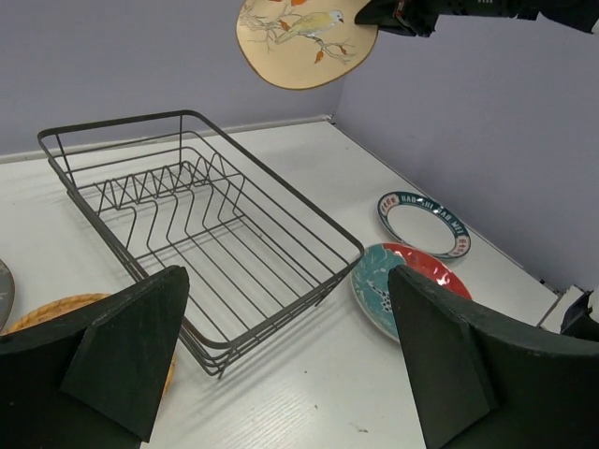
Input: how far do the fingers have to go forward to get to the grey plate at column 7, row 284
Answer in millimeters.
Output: 129 mm.
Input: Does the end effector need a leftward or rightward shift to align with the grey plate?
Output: Left.
